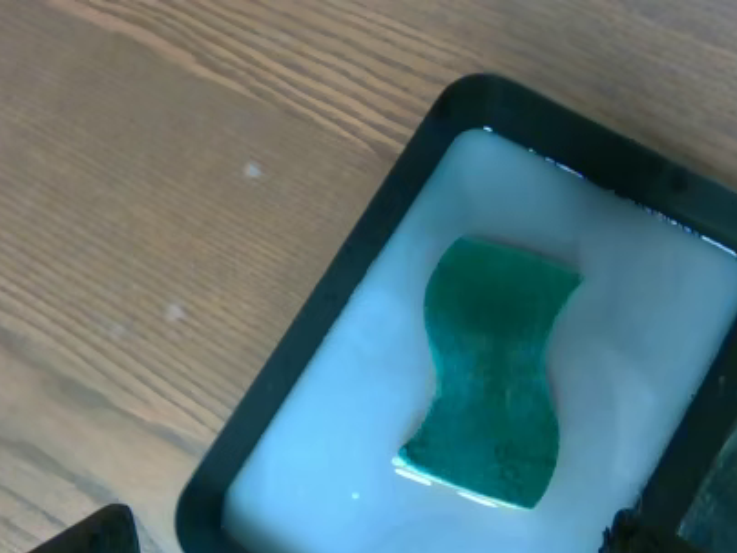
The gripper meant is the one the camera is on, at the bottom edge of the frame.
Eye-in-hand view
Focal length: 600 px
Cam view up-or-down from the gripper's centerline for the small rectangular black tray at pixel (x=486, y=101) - Up.
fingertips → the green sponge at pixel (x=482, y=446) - 17.5 centimeters.
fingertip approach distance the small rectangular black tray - 24.7 centimeters.
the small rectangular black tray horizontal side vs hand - Right.
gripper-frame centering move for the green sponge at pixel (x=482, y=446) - Right by 4.9 centimeters, down by 9.0 centimeters.
